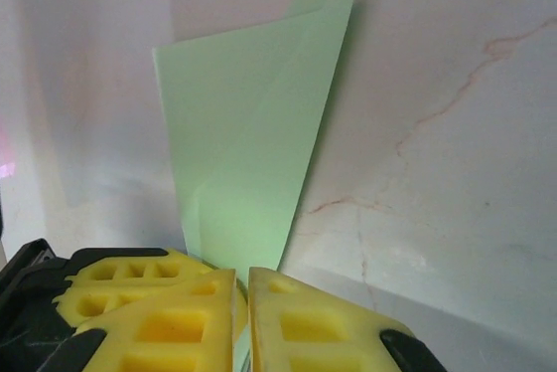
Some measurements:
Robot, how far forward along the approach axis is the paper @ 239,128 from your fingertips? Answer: Around 52 mm to go.
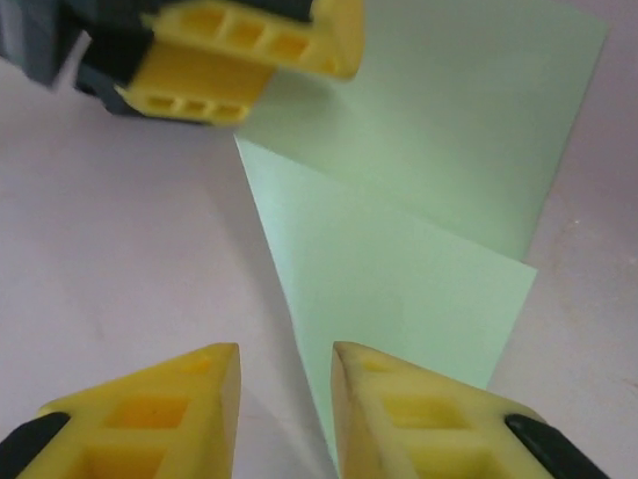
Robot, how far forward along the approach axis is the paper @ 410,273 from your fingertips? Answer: Around 53 mm to go.
